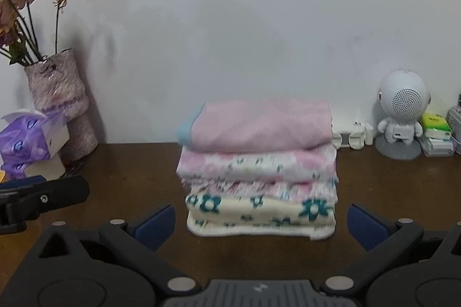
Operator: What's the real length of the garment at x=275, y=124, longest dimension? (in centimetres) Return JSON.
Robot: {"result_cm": 15.8}
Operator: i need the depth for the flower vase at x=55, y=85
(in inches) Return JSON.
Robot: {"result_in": 16.8}
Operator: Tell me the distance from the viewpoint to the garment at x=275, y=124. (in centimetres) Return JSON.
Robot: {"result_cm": 26.7}
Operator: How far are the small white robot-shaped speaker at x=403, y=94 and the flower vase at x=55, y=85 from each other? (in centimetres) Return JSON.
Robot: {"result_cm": 63.5}
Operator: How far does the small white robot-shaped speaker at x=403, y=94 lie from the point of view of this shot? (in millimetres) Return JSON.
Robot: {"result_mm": 354}
